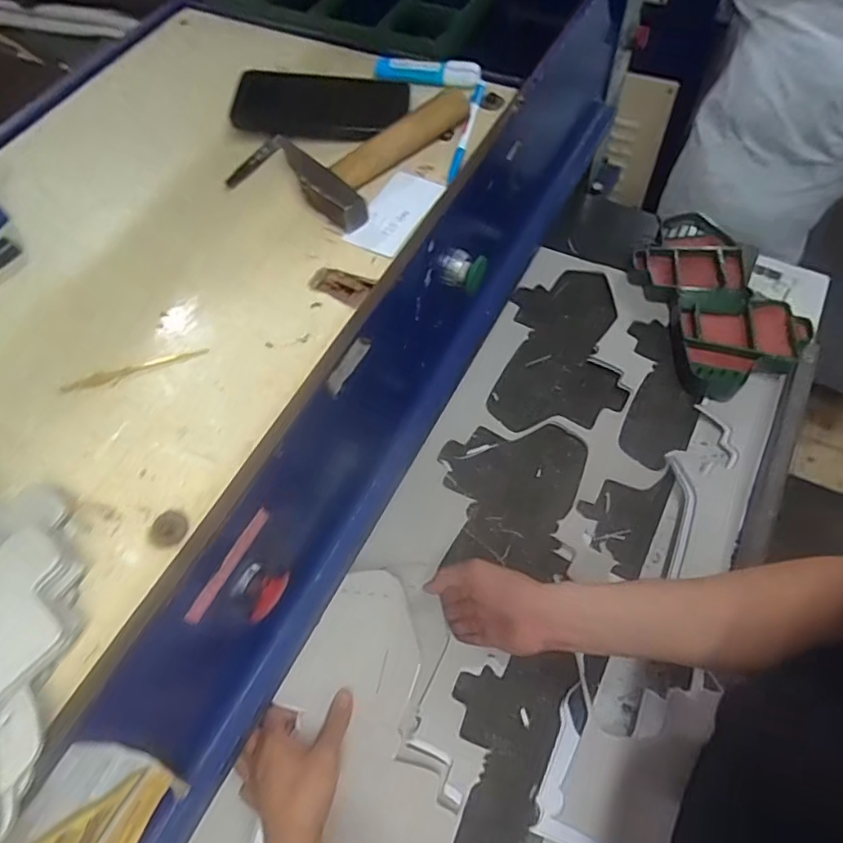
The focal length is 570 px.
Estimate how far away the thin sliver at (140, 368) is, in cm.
41.0
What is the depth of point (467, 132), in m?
0.511
